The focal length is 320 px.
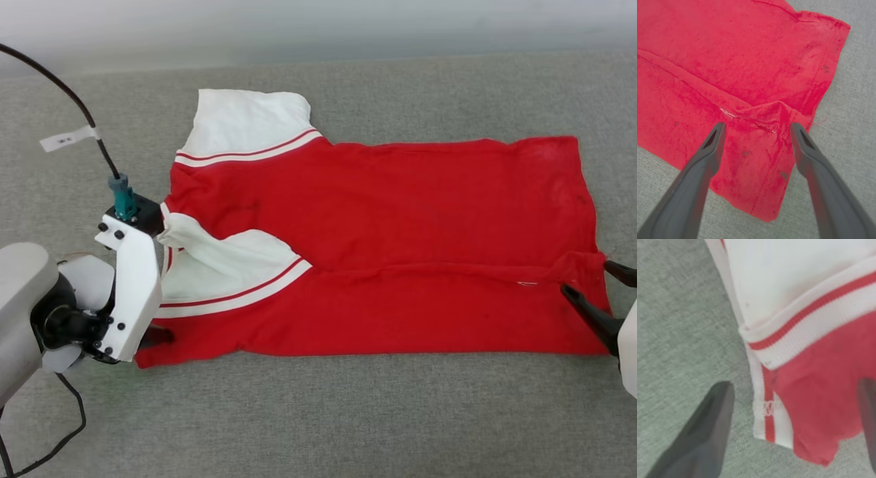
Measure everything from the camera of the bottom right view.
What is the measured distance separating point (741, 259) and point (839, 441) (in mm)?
85

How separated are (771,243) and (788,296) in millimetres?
18

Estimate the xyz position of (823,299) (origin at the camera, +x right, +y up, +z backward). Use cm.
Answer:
(2.3, 2.0, -10.4)

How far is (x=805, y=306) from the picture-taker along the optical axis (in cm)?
10.6

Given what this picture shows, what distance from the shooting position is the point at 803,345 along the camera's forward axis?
0.11 meters

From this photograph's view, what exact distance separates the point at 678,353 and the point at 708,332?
0.01m

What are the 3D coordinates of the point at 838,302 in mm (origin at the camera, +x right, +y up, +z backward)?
(28, 19, -104)

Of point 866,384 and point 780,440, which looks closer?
point 866,384

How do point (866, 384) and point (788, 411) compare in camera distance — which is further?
point (788, 411)

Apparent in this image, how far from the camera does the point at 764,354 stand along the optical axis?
0.11 m

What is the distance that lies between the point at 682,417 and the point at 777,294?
6.2cm

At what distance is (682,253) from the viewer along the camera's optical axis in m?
0.11

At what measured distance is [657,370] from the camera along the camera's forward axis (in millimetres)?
124

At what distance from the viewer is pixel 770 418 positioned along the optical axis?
4.88 inches

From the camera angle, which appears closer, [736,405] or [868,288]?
[868,288]

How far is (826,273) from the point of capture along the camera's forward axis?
0.10 m

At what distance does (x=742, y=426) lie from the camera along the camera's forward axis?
0.431 feet

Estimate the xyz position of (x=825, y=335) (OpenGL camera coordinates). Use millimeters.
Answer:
(25, 8, -110)

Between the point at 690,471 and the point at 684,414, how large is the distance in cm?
5.2

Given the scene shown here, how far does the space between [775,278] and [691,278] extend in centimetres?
2.9

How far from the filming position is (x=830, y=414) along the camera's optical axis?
12.5 centimetres
